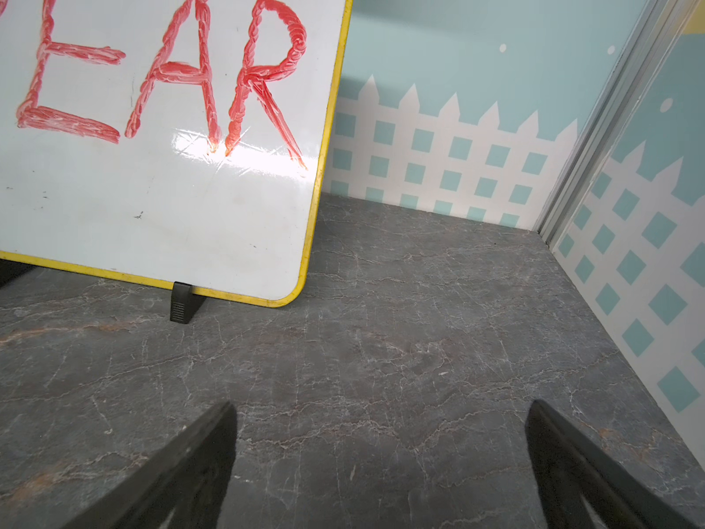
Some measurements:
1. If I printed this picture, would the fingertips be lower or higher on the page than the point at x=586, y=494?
In the picture, the fingertips appear higher than the point at x=586, y=494.
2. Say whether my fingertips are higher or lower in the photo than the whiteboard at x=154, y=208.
In the photo, the fingertips appear lower than the whiteboard at x=154, y=208.
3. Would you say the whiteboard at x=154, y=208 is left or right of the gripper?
From what I can see, left.
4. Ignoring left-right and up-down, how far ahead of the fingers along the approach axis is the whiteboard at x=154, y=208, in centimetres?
It's 16.8 centimetres.
